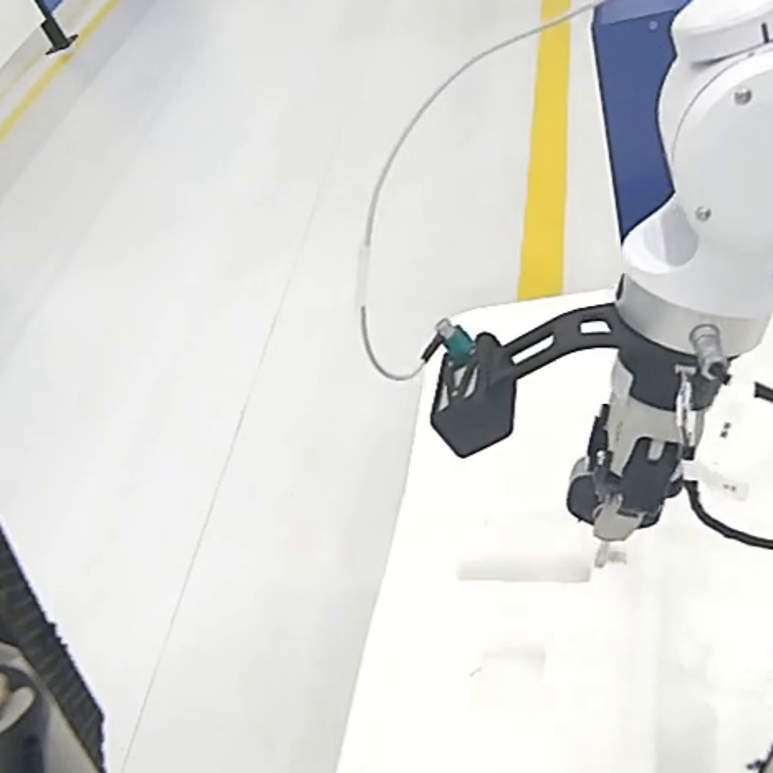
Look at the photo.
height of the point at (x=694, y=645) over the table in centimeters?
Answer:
0.0 centimeters
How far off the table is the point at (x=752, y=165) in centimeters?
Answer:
33.0 centimeters
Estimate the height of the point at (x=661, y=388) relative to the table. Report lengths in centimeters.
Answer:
21.6 centimeters
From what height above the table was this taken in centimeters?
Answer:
51.0 centimeters
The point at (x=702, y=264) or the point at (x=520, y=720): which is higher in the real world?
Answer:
the point at (x=702, y=264)
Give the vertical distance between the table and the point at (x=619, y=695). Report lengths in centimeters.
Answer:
3.5 centimeters
